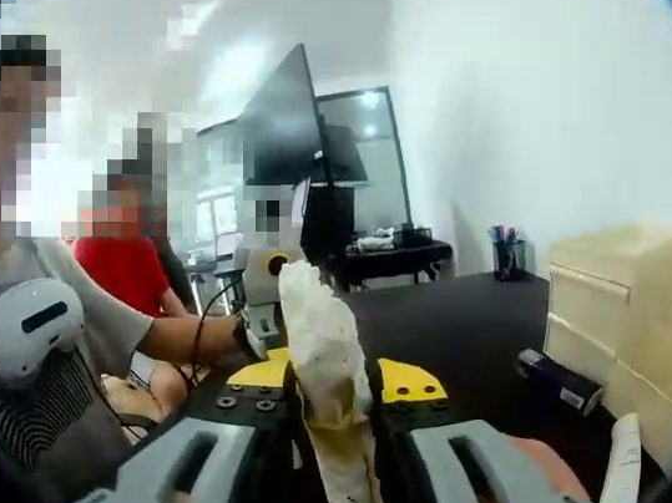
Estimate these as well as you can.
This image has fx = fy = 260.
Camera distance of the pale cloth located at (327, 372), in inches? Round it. About 4 inches.
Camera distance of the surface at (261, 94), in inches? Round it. About 31 inches.
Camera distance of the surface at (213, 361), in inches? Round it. About 14 inches.
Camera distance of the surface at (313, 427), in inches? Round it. About 4 inches.
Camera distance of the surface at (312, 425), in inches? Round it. About 4 inches.
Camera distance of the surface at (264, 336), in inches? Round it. About 9 inches.
